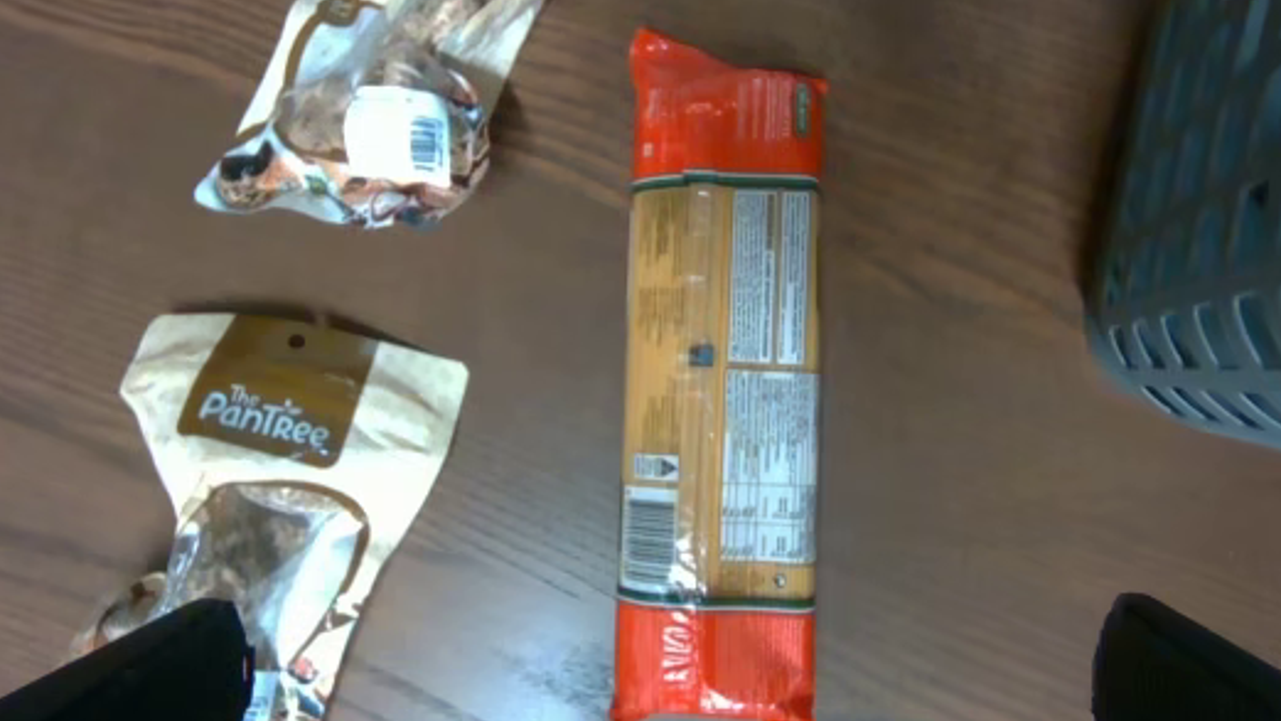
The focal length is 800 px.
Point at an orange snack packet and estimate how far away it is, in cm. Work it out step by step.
Location: (714, 658)
Edges: (711, 714), (731, 68)
Span in the image = sqrt((731 - 711)**2 + (714 - 68)**2) = 646 px
Real span ~ 27.5 cm
Distance from the camera = focal length * real span / span in the image = 800 * 27.5 / 646 = 34.1 cm
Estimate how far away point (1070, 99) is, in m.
0.369
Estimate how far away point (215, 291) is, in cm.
39.5
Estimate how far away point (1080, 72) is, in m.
0.370
